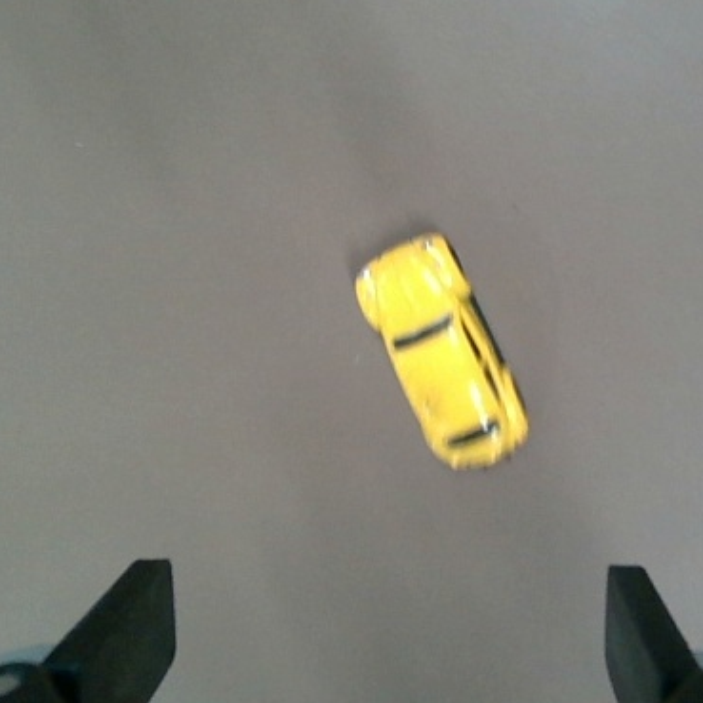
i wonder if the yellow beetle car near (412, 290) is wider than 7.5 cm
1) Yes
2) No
2
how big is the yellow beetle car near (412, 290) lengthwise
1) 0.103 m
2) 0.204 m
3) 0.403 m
1
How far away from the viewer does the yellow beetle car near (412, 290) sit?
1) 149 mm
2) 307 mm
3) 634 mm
2
